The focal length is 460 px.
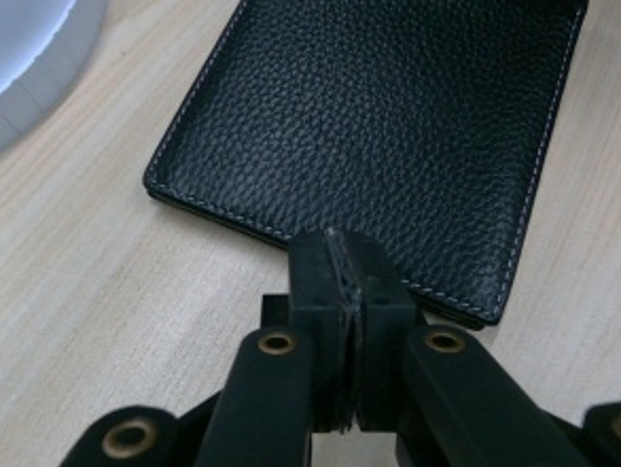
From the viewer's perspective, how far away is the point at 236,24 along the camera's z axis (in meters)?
0.137

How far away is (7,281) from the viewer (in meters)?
0.122

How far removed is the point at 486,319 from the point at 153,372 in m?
0.081

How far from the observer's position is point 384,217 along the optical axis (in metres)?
0.117

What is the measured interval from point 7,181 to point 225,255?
7.2 centimetres

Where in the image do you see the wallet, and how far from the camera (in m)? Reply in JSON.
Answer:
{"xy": [382, 117], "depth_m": 0.127}

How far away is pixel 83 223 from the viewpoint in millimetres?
129

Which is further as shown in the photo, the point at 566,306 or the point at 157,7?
the point at 157,7

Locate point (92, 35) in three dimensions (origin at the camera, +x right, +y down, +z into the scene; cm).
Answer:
(-7.4, -6.7, 15.3)

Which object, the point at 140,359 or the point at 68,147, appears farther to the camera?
the point at 68,147

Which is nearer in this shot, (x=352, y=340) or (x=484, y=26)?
(x=352, y=340)

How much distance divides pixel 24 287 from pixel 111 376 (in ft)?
0.118

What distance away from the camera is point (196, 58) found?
15.3 cm

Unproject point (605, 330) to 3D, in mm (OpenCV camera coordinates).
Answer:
(74, 24, 117)

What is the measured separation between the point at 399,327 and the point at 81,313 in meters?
0.089

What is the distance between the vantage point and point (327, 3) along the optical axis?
5.56 inches

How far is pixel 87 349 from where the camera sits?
115 millimetres

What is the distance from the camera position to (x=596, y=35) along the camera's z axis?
0.517 feet
